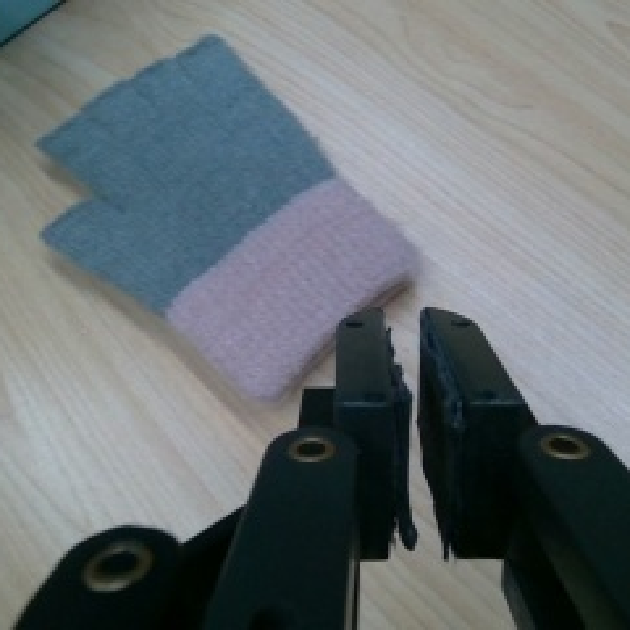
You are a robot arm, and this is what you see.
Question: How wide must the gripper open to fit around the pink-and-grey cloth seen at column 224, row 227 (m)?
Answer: around 0.093 meters

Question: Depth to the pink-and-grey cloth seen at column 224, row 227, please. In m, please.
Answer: around 0.212 meters

